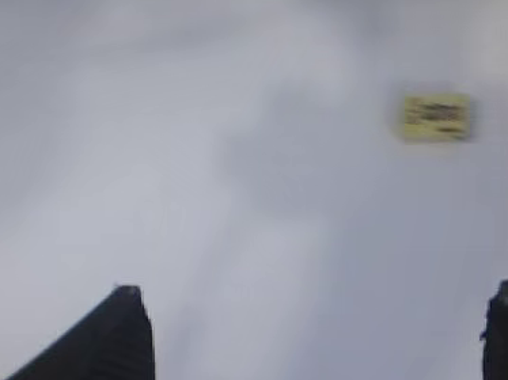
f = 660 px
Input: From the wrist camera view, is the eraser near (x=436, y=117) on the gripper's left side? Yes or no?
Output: no
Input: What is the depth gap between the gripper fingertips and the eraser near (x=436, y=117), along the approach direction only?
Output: 199 mm
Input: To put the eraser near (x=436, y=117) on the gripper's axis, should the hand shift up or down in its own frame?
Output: down
